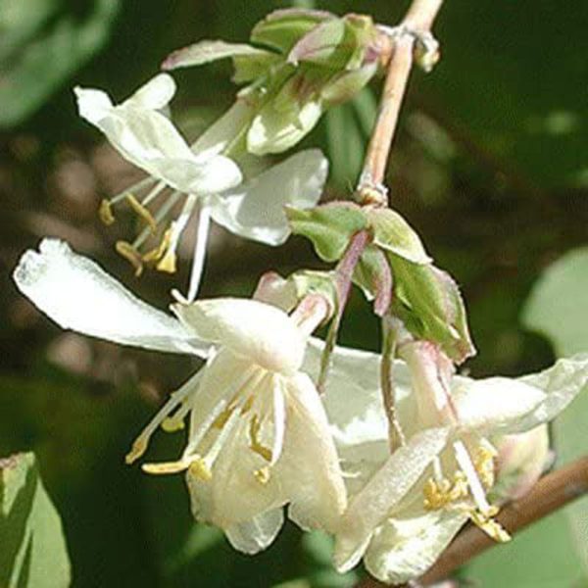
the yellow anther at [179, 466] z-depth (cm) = 15.4
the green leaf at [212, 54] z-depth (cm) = 17.2
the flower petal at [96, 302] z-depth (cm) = 15.8
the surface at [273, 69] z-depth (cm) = 17.3
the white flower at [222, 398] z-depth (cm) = 15.6
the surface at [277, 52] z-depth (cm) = 17.7
